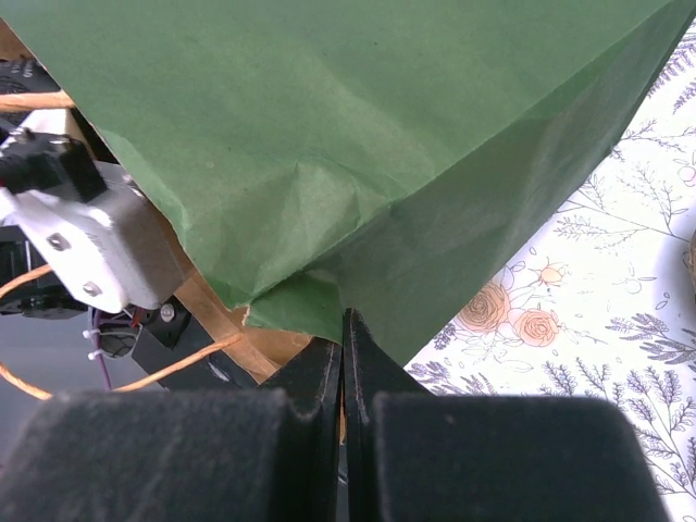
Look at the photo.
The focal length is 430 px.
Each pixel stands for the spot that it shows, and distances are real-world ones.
(1) Kindly provide the distance between point (585, 382) and point (307, 297). Roughly is fine.
Solution: about 25 centimeters
(2) Point (5, 251) and point (633, 398): distance? Roughly is fine.
Solution: about 49 centimeters
(3) Is it point (307, 297) or point (585, 382) that's closer to the camera?
Solution: point (307, 297)
